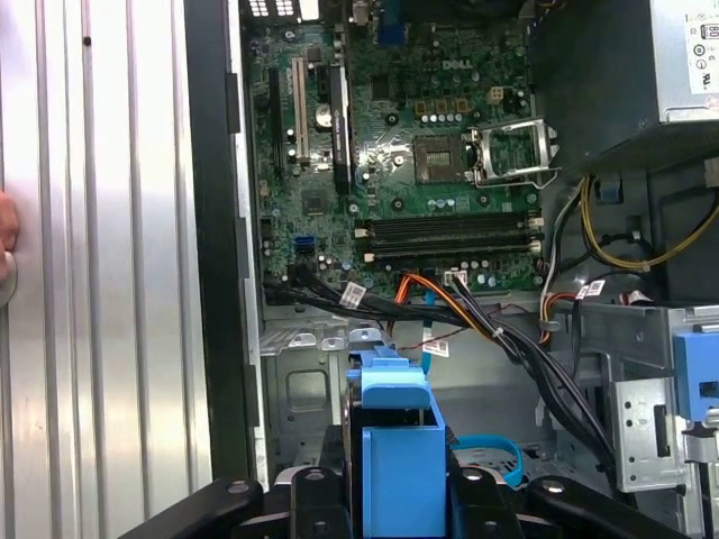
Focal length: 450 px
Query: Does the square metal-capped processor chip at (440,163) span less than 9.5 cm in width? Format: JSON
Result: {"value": true}
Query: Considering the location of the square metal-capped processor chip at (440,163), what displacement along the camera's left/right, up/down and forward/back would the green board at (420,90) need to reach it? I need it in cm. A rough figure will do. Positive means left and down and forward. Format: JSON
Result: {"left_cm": -2, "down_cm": 7, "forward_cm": 0}
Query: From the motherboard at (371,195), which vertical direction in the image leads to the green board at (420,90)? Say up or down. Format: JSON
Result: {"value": "up"}
